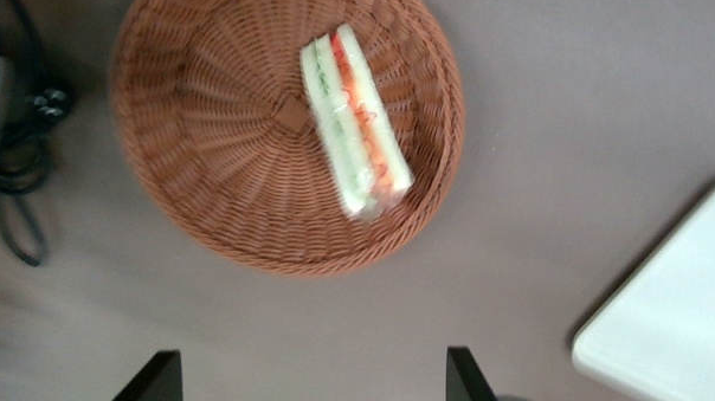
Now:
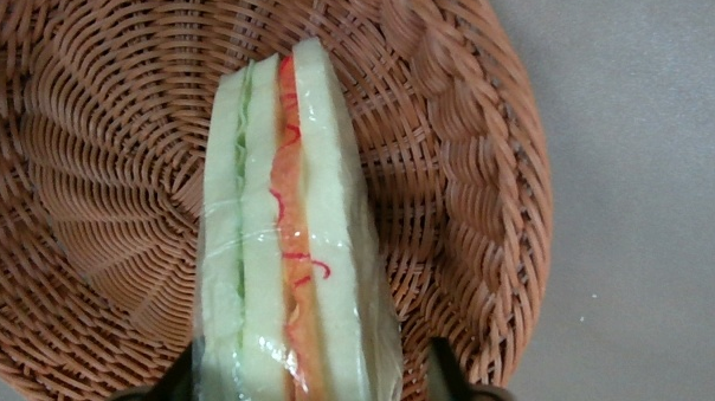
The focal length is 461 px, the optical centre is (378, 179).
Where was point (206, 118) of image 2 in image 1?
[292, 71]
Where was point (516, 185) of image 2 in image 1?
[444, 72]
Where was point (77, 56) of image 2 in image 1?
[213, 51]
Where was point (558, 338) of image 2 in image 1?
[483, 163]
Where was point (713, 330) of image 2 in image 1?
[554, 141]
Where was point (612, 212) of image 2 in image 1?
[496, 89]
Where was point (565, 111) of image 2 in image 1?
[465, 42]
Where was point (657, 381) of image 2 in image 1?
[535, 175]
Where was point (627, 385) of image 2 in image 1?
[522, 181]
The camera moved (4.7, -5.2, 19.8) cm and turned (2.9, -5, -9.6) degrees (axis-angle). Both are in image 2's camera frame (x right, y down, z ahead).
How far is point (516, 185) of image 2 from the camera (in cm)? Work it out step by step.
In image 1: (444, 72)
Lens distortion: small
Without the rotation = (444, 72) rotated by (-2.9, 5, 9.6) degrees = (500, 110)
Shift in y = 110 - 185 = -75 px
Pixels from centre = 110 - 179 = -69 px
Depth = (focal length * move down - pixels from centre * move ahead) / shift = (461 * (-5.2) - (-69) * 19.8) / (-75) = (-2397.2 - (-1366.2)) / (-75) = -1031 / (-75) = 13.7 cm
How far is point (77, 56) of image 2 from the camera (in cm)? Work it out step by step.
In image 1: (213, 51)
Lens distortion: small
Without the rotation = (213, 51) rotated by (-2.9, 5, 9.6) degrees = (279, 57)
Shift in x = 279 - 77 = 202 px
Pixels from centre = 279 - 378 = -99 px
Depth = (focal length * move right - pixels from centre * move ahead) / shift = (461 * 4.7 - (-99) * 19.8) / 202 = (2166.7 - (-1960.2)) / 202 = 4126.9 / 202 = 20.4 cm
